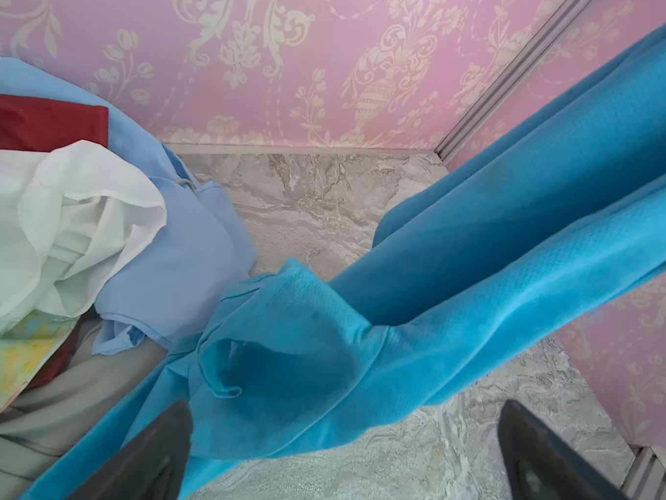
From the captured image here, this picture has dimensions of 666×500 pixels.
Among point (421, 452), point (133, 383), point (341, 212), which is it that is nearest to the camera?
point (133, 383)

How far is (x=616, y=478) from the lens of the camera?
556 mm

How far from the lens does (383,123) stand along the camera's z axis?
0.70 meters

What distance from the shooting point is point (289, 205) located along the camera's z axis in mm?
546

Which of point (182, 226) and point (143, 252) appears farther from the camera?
point (182, 226)

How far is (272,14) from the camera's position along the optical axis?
1.367 ft

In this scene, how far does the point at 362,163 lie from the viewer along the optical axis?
2.265 ft

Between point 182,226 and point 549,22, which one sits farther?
point 549,22

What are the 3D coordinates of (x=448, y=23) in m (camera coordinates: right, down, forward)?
(0.198, -0.364, 0.537)

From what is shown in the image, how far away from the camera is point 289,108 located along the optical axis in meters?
0.56

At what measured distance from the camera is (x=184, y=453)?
97 mm

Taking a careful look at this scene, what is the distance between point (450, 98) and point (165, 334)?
0.71 metres

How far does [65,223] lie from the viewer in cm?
29.3

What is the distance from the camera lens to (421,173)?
0.77m

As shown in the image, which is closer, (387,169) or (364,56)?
(364,56)

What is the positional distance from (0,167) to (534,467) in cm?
39.0

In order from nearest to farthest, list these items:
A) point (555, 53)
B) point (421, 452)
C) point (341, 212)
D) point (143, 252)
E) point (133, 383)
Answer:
point (133, 383)
point (143, 252)
point (421, 452)
point (341, 212)
point (555, 53)

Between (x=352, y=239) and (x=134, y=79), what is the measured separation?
0.37 meters

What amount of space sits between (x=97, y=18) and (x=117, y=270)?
0.26 m

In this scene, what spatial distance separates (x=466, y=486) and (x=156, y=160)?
1.818 feet

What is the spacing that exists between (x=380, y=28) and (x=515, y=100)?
42.1 cm

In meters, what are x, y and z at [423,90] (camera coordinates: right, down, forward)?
(0.189, -0.310, 0.660)

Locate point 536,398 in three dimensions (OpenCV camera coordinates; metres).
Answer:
(0.354, 0.239, 0.569)
